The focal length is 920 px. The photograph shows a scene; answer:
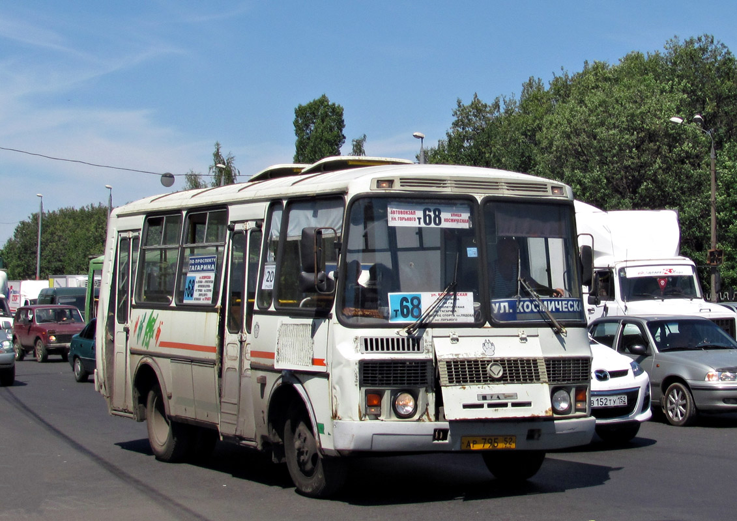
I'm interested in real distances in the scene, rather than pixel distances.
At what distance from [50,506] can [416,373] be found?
11.2 ft

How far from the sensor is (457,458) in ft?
34.1

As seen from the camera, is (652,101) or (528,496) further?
(652,101)

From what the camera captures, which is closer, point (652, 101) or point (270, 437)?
point (270, 437)

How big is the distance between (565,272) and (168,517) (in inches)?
154

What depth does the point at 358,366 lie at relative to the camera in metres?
7.15

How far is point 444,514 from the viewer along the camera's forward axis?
23.8ft

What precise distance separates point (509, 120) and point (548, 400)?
55.7 metres

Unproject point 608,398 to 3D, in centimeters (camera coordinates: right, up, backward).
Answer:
(293, -168, -1125)

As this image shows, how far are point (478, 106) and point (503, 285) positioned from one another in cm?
5793

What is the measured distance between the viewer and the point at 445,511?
24.1ft

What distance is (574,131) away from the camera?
42125mm

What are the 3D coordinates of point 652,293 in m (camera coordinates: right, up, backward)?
(6.27, -0.73, -20.33)

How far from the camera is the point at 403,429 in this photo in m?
7.13

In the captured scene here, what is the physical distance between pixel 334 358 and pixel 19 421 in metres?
8.99

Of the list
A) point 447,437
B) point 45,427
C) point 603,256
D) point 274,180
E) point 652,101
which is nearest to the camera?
point 447,437

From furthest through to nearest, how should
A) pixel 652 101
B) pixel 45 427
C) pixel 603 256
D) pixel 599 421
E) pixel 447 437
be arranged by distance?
pixel 652 101 → pixel 603 256 → pixel 45 427 → pixel 599 421 → pixel 447 437

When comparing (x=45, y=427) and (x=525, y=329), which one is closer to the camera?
(x=525, y=329)

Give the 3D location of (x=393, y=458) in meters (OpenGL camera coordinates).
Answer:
(0.29, -2.24, -10.45)

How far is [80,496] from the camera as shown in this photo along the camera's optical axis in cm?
838

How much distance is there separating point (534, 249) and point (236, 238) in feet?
9.83

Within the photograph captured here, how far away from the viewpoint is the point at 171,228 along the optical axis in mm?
10406

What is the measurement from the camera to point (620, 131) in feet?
130
